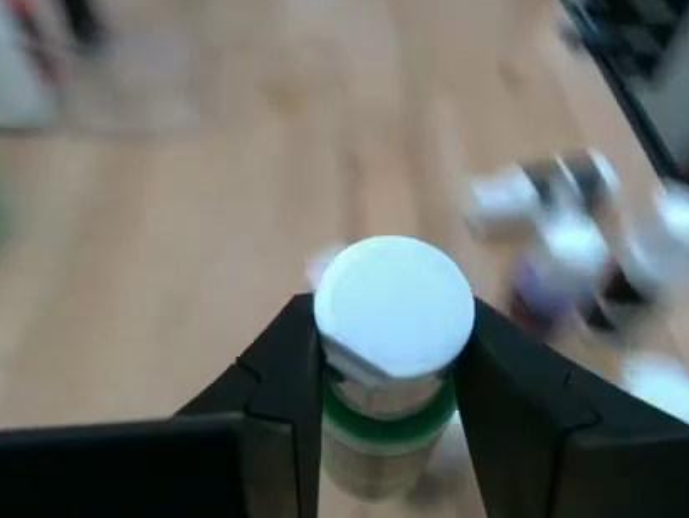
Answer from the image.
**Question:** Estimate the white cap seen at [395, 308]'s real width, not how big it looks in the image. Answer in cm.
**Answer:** approx. 2.6 cm

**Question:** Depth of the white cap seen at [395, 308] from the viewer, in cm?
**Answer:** approx. 8.8 cm

